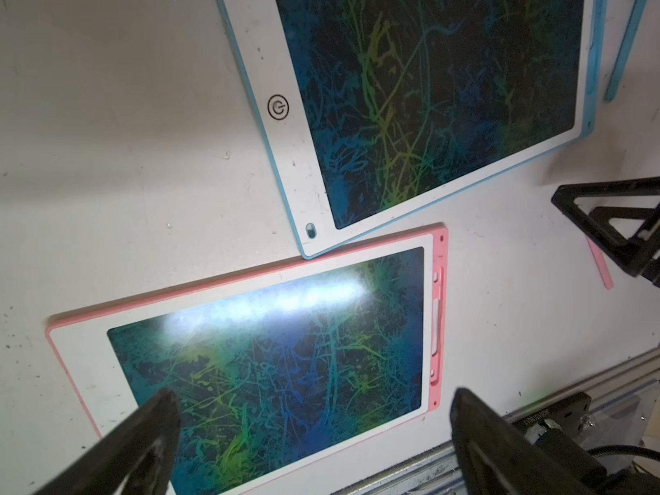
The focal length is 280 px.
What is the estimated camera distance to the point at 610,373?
437 millimetres

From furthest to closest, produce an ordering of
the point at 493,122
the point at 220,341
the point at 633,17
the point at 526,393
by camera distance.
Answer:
the point at 526,393, the point at 633,17, the point at 493,122, the point at 220,341

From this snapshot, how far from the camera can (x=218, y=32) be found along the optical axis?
148 mm

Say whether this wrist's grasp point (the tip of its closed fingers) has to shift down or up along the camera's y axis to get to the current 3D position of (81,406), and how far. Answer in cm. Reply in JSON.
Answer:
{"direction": "down", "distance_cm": 4.9}

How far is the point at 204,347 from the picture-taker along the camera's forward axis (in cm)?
19.2

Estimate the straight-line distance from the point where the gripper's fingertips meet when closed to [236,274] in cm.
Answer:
11.7

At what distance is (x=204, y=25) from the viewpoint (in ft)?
0.476

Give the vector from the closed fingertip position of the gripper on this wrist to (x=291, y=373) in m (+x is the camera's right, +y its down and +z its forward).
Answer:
(-0.027, 0.046, 0.130)

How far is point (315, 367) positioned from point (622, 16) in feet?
1.247

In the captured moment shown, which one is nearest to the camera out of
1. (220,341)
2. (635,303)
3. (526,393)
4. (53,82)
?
(53,82)

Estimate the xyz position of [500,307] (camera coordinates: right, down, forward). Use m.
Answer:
(0.177, 0.059, 0.300)

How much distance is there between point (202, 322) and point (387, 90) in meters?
0.195

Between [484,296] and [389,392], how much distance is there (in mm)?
131

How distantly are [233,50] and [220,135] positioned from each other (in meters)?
0.044

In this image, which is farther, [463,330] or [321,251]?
[463,330]

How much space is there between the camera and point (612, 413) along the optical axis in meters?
0.472

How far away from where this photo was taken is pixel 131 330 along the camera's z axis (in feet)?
0.560

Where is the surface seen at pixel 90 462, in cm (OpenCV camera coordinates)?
(-5.6, 4.7, 6.1)

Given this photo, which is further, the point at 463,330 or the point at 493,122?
the point at 463,330

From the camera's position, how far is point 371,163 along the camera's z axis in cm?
20.0

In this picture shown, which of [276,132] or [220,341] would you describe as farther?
[220,341]

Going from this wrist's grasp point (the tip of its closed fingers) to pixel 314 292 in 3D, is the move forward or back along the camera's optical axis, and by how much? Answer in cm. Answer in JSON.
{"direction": "forward", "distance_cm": 11.8}

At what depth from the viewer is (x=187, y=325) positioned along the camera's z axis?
183 millimetres

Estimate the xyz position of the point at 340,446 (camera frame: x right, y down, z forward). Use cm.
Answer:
(0.9, 18.3, 27.2)

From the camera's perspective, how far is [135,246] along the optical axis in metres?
0.161

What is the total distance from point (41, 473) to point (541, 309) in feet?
1.538

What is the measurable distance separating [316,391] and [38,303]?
200 millimetres
